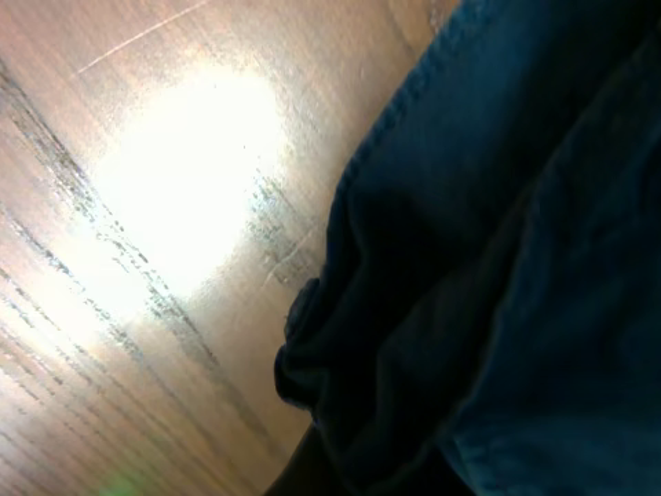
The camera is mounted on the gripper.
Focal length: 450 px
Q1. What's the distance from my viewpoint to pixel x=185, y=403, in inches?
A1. 4.5 inches

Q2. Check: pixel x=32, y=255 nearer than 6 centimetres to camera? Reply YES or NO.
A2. NO

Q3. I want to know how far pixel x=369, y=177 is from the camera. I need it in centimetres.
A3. 8.2 centimetres

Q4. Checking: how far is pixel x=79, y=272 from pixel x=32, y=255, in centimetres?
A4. 1.0 centimetres

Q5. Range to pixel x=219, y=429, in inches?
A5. 4.6 inches

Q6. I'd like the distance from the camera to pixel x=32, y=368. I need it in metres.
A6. 0.115 metres

